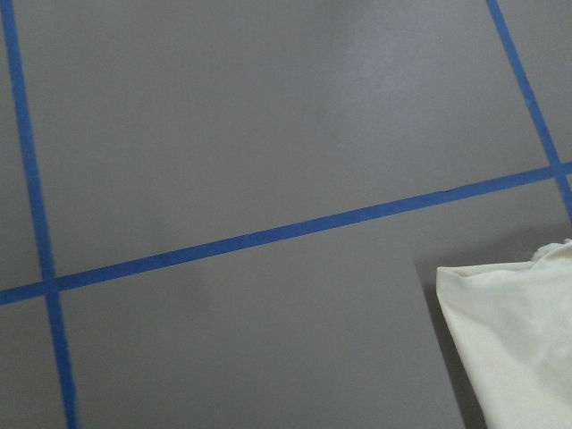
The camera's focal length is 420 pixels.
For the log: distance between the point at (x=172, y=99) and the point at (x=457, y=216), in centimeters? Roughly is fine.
approximately 24 centimeters

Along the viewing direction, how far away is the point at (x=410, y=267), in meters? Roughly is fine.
approximately 0.31 meters

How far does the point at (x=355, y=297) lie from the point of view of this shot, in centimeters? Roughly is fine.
approximately 31 centimeters

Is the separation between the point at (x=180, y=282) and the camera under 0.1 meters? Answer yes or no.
no

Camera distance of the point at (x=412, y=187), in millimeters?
approximately 325 millimeters

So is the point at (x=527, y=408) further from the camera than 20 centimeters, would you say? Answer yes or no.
yes

